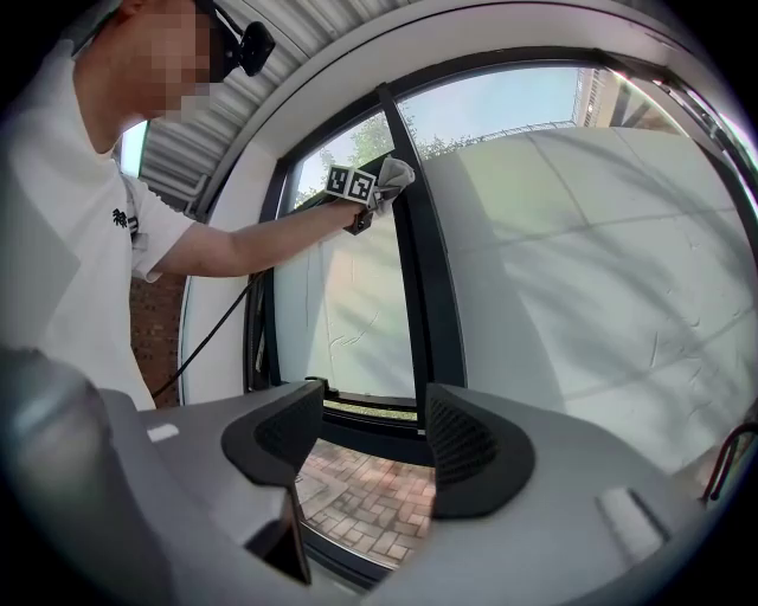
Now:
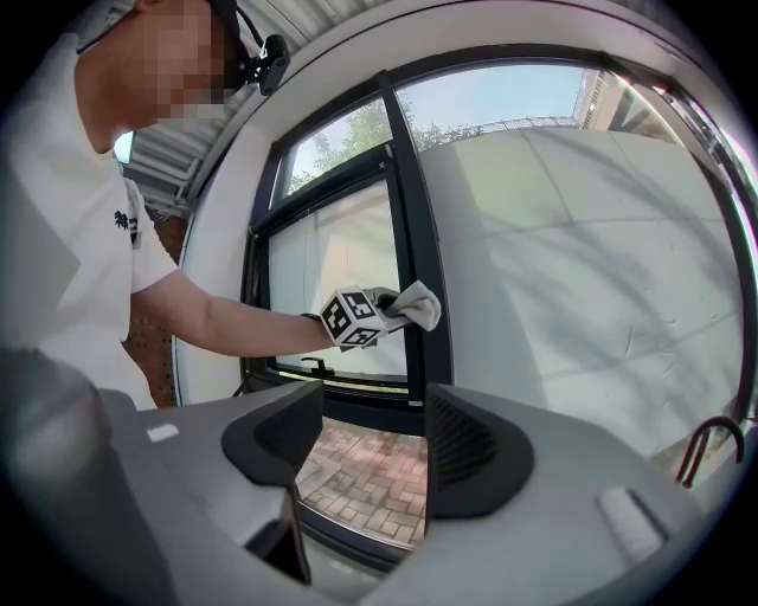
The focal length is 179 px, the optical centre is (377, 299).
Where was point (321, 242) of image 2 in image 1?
[325, 257]
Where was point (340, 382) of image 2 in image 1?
[345, 405]
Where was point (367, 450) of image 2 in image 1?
[376, 470]
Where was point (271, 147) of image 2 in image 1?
[277, 164]
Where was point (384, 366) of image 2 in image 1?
[391, 387]
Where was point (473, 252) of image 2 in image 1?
[485, 263]
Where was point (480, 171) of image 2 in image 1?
[487, 177]
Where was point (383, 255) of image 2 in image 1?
[389, 268]
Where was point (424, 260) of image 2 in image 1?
[432, 274]
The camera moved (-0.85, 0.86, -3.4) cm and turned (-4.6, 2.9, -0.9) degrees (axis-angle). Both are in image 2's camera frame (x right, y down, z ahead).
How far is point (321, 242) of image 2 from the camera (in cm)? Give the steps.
Same point in image 1: (325, 257)
Lens distortion: small
Corrected for the turn = (325, 257) rotated by (4.6, -2.9, 0.9) degrees = (315, 240)
Disparity in x = 315 - 321 = -6 px, too small to triangulate
Depth: about 70.8 cm
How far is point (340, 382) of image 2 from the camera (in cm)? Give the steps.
Same point in image 1: (345, 405)
Lens distortion: too large to triangulate
Depth: about 59.5 cm
